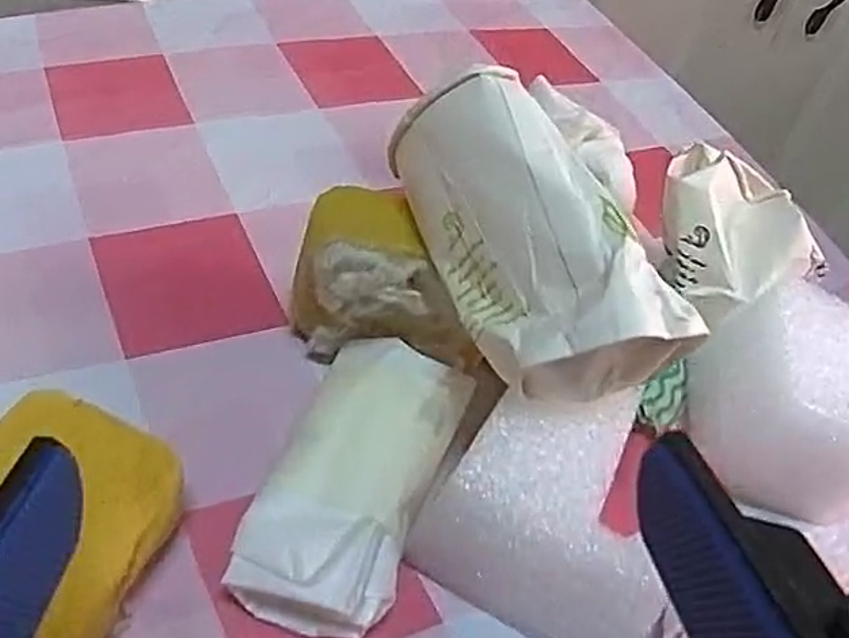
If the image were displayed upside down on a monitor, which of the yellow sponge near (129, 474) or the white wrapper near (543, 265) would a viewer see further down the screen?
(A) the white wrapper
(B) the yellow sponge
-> A
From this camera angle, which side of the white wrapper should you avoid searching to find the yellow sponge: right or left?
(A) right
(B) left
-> A
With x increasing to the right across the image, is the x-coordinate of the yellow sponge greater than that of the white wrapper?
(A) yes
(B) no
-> B
